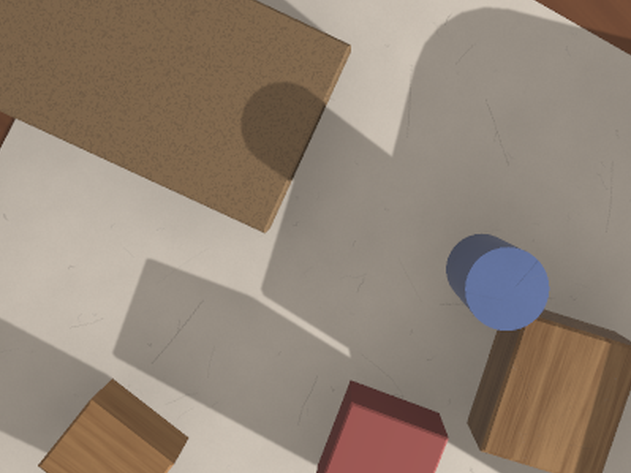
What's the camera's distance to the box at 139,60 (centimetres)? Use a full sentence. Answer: From where the picture was taken, the box at 139,60 is about 34.5 cm away.
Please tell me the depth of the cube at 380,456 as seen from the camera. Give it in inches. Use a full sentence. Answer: Relative to the camera, the cube at 380,456 sits at a depth of 13.4 in.
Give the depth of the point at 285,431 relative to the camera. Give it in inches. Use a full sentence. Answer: The point at 285,431 is at a depth of 14.9 in.
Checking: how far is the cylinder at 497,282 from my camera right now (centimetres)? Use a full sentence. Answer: The camera is separated from the cylinder at 497,282 by 31.3 cm.
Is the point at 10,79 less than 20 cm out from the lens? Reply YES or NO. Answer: NO
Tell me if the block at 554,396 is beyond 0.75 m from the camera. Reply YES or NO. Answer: NO
